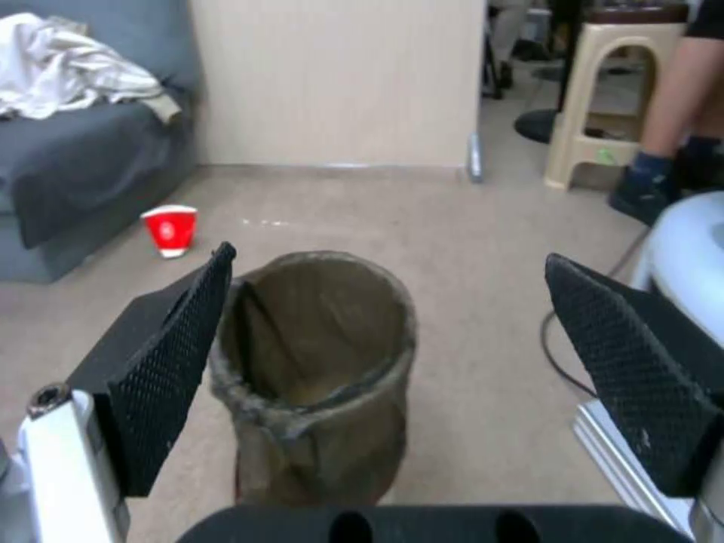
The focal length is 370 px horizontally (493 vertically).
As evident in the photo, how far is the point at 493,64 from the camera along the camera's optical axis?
235.2 centimetres

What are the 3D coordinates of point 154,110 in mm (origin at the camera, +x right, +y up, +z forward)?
(-736, 426, 1270)

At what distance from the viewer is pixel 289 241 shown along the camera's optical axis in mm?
1143

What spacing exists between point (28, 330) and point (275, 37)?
3.483 feet

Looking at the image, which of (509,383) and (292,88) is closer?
(509,383)

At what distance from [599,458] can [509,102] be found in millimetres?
2057

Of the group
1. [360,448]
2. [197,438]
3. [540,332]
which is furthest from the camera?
[540,332]

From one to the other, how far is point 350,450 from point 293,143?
134.6 centimetres

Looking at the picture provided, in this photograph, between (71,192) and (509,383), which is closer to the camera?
(509,383)

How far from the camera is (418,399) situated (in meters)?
0.70

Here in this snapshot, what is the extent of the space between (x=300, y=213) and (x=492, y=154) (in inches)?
35.58

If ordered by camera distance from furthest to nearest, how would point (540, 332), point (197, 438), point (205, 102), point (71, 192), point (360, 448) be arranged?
point (205, 102) > point (71, 192) > point (540, 332) > point (197, 438) > point (360, 448)

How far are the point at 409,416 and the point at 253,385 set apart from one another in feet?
0.99

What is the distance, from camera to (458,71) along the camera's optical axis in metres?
1.39

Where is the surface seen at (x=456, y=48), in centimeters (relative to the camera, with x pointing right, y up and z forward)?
(34.1, 62.9, 136.6)

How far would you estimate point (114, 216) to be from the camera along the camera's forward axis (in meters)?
1.16

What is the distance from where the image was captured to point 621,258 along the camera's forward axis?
1030 millimetres

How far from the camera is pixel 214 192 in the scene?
1.43 meters

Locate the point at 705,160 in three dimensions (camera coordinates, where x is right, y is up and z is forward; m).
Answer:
(1.175, 0.294, 1.264)

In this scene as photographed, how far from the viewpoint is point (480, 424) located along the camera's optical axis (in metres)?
0.65

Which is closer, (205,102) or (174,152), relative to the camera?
(174,152)

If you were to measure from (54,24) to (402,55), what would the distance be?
46.29 inches

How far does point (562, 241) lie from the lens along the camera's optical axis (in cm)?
110.4
